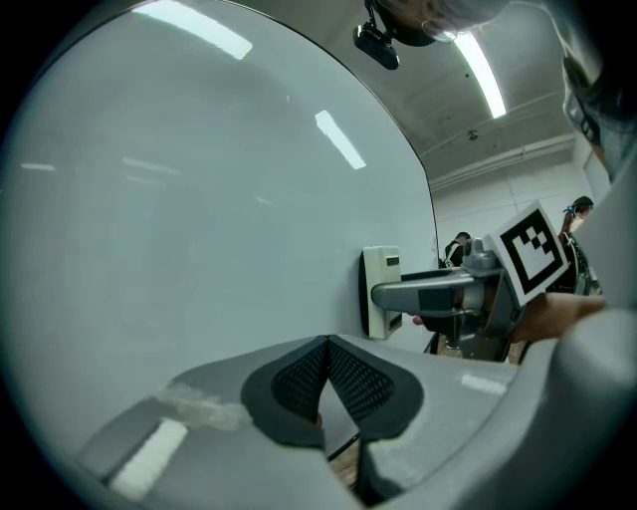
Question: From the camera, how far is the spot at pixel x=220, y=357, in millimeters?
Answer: 89 mm or so.

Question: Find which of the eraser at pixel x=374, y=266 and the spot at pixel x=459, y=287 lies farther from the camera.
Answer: Probably the eraser at pixel x=374, y=266.

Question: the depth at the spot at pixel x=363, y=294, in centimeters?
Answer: 18.8 cm.

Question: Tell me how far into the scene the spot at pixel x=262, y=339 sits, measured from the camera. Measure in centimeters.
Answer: Roughly 10.9 cm.

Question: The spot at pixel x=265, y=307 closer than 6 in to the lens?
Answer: Yes

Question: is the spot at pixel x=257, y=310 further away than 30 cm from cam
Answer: No

